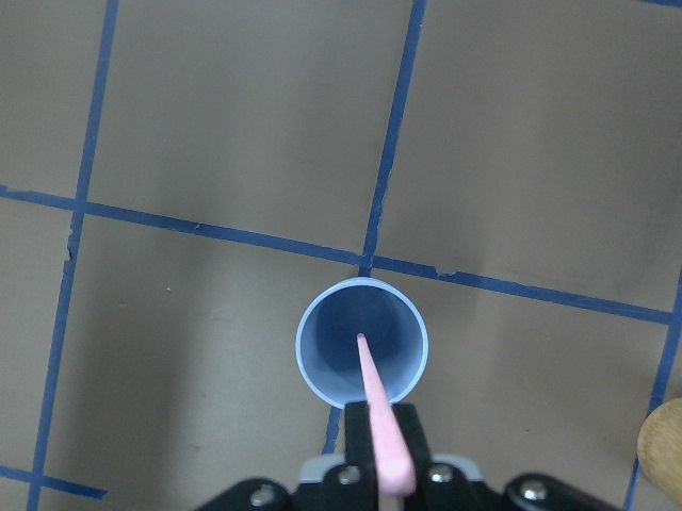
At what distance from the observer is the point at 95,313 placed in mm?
411

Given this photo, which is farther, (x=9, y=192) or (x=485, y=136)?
(x=9, y=192)

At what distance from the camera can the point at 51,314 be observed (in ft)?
1.357

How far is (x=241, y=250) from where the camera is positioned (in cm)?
40.1

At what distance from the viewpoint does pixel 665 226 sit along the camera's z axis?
381 mm

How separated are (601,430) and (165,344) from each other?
360 mm

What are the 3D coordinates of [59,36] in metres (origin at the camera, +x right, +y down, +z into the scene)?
(-0.236, -0.177, 0.402)

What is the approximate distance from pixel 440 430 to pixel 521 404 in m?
0.068

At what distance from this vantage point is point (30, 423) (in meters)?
0.420

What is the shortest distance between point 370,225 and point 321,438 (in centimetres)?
18.0

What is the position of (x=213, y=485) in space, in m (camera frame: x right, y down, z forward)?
(-0.112, 0.196, 0.412)

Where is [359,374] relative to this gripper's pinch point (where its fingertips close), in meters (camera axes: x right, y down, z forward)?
(-0.002, 0.026, 0.189)

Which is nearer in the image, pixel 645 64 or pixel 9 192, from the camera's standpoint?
pixel 645 64

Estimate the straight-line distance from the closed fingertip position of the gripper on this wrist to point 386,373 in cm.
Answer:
18.4

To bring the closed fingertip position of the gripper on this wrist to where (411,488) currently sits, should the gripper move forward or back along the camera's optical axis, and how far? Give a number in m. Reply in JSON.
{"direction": "back", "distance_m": 0.041}

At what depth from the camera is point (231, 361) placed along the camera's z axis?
1.333 feet

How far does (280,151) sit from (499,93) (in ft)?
0.582

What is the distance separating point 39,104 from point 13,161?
2.06 inches

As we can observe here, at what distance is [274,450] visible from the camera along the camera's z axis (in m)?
0.408

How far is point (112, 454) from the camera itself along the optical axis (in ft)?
1.367

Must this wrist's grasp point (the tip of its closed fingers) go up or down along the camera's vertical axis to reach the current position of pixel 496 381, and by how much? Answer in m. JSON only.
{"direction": "down", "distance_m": 0.044}

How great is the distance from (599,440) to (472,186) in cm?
22.6

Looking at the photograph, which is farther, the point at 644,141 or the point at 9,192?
the point at 9,192

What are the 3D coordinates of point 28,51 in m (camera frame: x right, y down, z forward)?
(-0.263, -0.166, 0.404)

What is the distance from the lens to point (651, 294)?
15.11 inches
